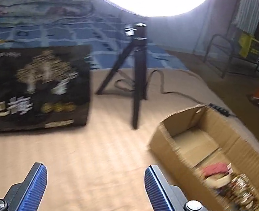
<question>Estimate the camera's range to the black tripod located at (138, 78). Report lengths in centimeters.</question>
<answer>36.9</answer>
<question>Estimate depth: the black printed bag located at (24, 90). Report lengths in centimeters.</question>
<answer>27.8</answer>
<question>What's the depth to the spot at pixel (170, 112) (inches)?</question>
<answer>18.5</answer>
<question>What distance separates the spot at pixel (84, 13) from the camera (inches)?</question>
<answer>39.1</answer>
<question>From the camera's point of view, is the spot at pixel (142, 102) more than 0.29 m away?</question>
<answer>Yes.</answer>
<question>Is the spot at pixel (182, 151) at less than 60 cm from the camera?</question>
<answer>Yes.</answer>
